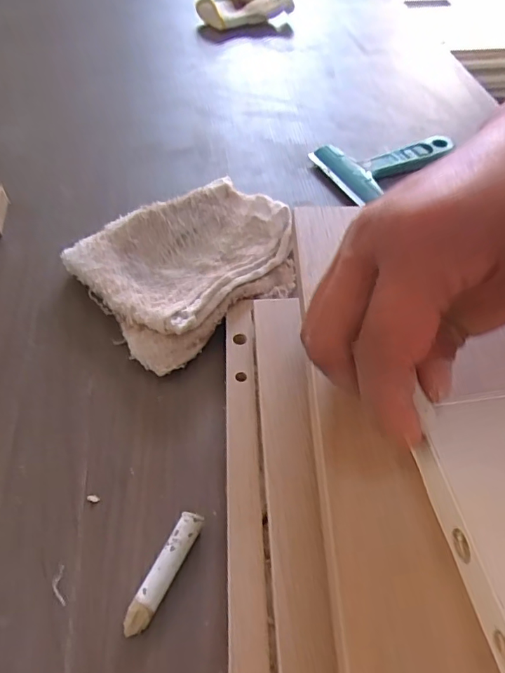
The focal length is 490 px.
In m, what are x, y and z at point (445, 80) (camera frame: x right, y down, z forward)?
(0.256, -0.340, 0.665)

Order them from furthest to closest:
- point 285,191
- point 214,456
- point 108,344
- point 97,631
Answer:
point 285,191 > point 108,344 > point 214,456 > point 97,631

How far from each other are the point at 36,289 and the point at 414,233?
12.82 inches

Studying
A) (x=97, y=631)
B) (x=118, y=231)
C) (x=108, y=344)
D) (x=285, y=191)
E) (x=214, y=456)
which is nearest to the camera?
(x=97, y=631)

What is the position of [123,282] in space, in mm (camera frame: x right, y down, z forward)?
(-96, -39, 365)

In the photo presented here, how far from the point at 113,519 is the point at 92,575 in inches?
1.20

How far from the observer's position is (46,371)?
340mm

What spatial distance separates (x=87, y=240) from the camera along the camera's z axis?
1.287ft

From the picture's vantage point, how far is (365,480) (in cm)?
19.6

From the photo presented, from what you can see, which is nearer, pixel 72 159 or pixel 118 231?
pixel 118 231

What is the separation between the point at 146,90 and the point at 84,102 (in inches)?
4.24

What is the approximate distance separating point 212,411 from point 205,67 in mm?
523

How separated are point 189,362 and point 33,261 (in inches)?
6.96

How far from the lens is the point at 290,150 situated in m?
0.526

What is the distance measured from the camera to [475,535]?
0.533ft

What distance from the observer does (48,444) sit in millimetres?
303

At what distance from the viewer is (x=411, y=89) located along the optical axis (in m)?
0.631

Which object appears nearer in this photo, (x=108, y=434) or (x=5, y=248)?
(x=108, y=434)

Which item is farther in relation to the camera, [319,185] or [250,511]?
[319,185]

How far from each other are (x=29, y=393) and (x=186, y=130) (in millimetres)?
352

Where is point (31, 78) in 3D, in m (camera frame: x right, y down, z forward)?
(-0.255, -0.296, 0.576)

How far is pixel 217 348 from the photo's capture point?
34.9 cm

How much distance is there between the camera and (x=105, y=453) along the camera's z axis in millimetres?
297
